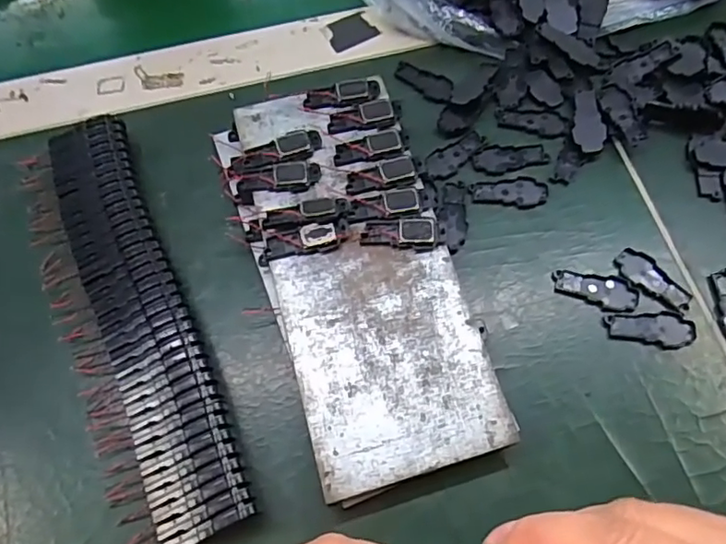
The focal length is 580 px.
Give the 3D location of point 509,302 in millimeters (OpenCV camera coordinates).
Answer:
(69, 14, 267)

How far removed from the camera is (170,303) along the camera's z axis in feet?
0.857

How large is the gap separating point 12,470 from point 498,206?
247 mm

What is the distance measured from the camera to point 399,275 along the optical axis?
25.9 centimetres

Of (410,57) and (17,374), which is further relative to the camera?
(410,57)

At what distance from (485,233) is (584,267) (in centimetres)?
5.0

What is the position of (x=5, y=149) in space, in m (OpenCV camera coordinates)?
(-0.194, -0.067, 0.326)

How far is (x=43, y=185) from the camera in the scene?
0.300 m

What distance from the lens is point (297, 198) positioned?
27.9 centimetres

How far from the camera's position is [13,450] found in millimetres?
252

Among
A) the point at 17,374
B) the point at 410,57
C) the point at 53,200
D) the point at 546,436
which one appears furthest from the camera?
the point at 410,57

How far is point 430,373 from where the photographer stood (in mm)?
240

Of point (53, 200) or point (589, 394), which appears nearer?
point (589, 394)

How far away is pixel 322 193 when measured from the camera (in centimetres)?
27.9

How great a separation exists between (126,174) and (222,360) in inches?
4.21

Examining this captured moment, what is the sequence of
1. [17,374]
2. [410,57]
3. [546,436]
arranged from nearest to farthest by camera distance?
[546,436], [17,374], [410,57]

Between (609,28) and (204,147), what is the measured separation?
0.238 meters

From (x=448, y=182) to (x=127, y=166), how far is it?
0.162 meters

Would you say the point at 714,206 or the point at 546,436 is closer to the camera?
the point at 546,436

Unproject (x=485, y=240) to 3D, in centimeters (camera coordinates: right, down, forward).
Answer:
(6.1, -1.6, 28.2)

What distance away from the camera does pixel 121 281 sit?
26.8 centimetres

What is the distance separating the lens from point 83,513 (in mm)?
235

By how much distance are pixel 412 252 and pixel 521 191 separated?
0.232 feet
